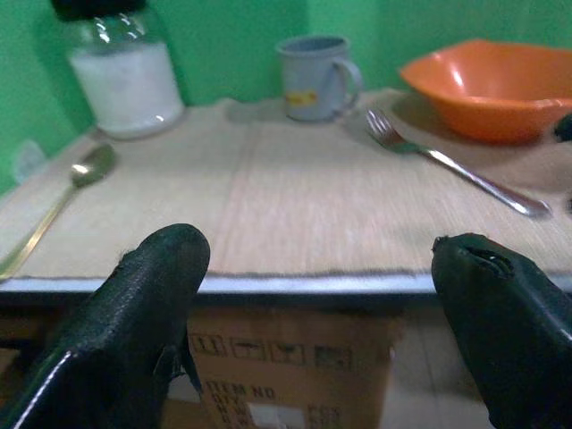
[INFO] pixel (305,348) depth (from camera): 48 cm
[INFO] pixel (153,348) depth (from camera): 7 cm
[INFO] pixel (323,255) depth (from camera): 26 cm
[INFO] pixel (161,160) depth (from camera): 40 cm
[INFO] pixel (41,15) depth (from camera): 40 cm
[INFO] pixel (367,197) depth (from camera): 31 cm
